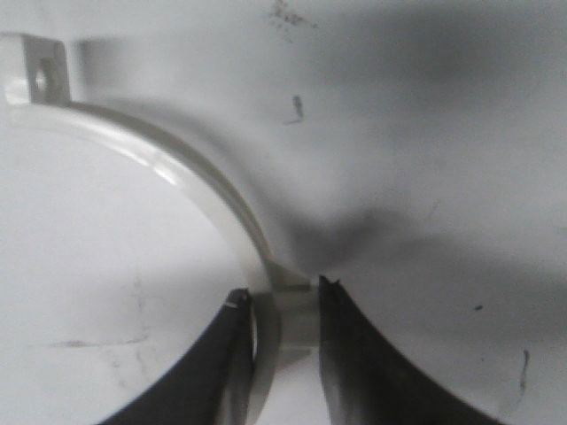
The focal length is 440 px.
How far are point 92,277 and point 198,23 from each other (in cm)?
8.8

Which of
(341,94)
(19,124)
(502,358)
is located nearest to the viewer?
(19,124)

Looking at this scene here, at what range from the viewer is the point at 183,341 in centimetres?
15.1

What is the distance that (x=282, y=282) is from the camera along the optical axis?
118 millimetres

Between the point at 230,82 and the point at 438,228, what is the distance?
0.262 feet

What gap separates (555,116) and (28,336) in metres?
0.185

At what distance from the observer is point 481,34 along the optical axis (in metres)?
0.127

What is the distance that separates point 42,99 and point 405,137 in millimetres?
100

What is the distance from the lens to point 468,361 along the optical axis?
0.498ft

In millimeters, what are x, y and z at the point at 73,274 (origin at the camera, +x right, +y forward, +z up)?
(-69, 146, -24)

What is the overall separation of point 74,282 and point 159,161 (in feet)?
0.215

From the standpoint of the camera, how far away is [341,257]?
14.3cm

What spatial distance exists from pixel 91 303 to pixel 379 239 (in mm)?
99

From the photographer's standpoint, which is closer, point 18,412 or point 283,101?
point 283,101

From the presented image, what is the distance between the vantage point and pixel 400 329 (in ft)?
0.490

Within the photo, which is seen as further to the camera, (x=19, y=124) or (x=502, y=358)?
(x=502, y=358)

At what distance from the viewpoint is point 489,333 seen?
149 millimetres

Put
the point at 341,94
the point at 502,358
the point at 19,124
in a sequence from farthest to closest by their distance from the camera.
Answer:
the point at 502,358 > the point at 341,94 > the point at 19,124

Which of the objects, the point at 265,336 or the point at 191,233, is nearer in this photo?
the point at 265,336

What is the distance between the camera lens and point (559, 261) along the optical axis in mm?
143

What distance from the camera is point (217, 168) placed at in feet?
0.437

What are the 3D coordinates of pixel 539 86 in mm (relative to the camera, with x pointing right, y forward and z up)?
(76, 130, 34)

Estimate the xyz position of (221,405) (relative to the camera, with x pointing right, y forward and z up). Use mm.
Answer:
(-9, 68, -32)
